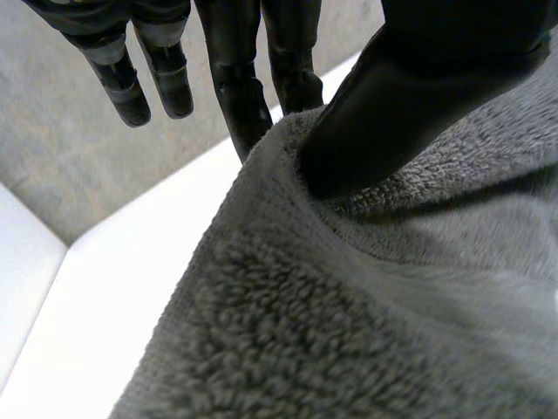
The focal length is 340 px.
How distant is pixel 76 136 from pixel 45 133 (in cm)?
4.7

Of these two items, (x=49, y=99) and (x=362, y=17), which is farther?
(x=362, y=17)

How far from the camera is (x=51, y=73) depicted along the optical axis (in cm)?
56.8

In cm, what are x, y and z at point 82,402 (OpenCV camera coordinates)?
(-14.6, 14.1, 25.0)

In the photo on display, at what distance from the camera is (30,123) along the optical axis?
1.897 feet

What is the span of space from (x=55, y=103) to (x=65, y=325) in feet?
1.325

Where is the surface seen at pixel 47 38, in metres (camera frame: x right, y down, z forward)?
(-0.378, -0.283, 0.552)

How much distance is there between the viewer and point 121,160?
2.121ft

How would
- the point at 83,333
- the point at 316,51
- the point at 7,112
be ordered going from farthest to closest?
1. the point at 316,51
2. the point at 7,112
3. the point at 83,333

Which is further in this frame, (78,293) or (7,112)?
(7,112)

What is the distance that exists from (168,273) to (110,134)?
0.398 m

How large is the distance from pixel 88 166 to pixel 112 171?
0.040 meters

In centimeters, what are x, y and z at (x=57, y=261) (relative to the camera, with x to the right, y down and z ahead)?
(-37.3, 8.2, 57.1)

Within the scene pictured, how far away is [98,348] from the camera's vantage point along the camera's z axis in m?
0.300

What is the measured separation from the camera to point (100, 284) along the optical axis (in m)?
0.415

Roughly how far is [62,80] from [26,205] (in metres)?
0.232

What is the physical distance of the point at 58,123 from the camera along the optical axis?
593mm

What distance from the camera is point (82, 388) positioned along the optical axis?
26.4 cm

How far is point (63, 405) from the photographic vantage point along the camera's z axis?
0.851ft

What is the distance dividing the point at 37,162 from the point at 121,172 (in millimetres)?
136

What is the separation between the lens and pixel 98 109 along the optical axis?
0.608 meters

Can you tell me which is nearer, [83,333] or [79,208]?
[83,333]

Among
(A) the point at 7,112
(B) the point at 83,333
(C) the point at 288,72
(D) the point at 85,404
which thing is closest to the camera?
(C) the point at 288,72
